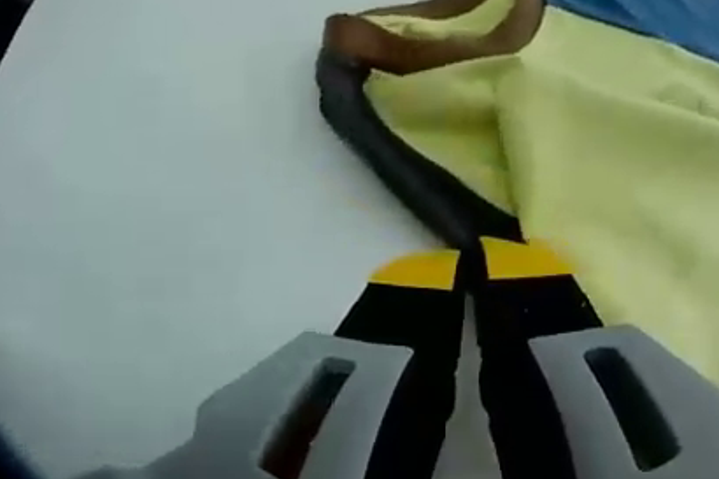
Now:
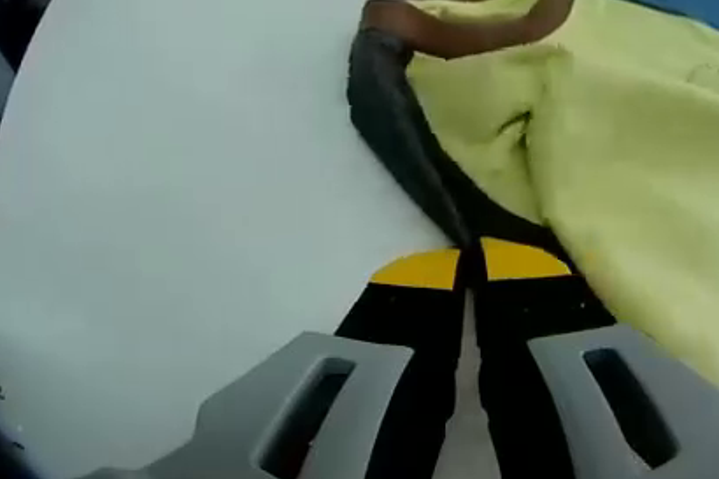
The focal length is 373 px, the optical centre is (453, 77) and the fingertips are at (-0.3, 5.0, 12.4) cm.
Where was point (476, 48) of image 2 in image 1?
[435, 65]
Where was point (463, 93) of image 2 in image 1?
[425, 108]
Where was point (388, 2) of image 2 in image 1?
[347, 19]
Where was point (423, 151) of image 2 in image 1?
[399, 160]
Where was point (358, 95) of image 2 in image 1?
[327, 105]
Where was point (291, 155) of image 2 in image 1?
[266, 160]
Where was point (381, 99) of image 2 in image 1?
[345, 111]
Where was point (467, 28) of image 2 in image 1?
[427, 46]
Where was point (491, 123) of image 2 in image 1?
[458, 136]
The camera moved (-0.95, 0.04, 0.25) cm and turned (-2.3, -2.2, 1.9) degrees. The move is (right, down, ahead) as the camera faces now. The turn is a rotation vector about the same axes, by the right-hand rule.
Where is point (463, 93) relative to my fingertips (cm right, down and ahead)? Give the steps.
Same point in image 1: (425, 108)
Lens distortion: small
Corrected for the turn = (425, 108) rotated by (2.3, 2.2, -1.9) degrees = (440, 94)
Shift in x = 440 - 463 = -23 px
Pixels from centre = 440 - 453 = -13 px
Depth = (focal length * move right - pixels from centre * move ahead) / shift = (373 * (-0.95) - (-13) * 0.25) / (-23) = (-354.35 - (-3.25)) / (-23) = -351.1 / (-23) = 15.3 cm
Right of the camera = (x - centre x) * depth / focal length = (463 - 453) * 15.3 / 373 = 0.4 cm
Down from the camera = (y - centre y) * depth / focal length = (93 - 77) * 15.3 / 373 = 0.7 cm
Offset = (right, down, depth) - fingertips = (0.4, 0.7, 15.3) - (-0.3, 5.0, 12.4) = (0.7, -4.3, 2.9) cm
Between the fingers? no
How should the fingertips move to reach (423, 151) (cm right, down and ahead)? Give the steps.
Same point in image 1: (399, 160)
Lens distortion: small
Corrected for the turn = (399, 160) rotated by (2.3, 2.2, -1.9) degrees = (416, 146)
Shift in x = 416 - 423 = -7 px, too small to triangulate
Estimated depth: about 13.4 cm
Right of the camera = (x - centre x) * depth / focal length = (423 - 453) * 13.4 / 373 = -1.1 cm
Down from the camera = (y - centre y) * depth / focal length = (151 - 77) * 13.4 / 373 = 2.7 cm
Offset = (right, down, depth) - fingertips = (-1.1, 2.7, 13.4) - (-0.3, 5.0, 12.4) = (-0.8, -2.3, 1.0) cm
Between the fingers? no
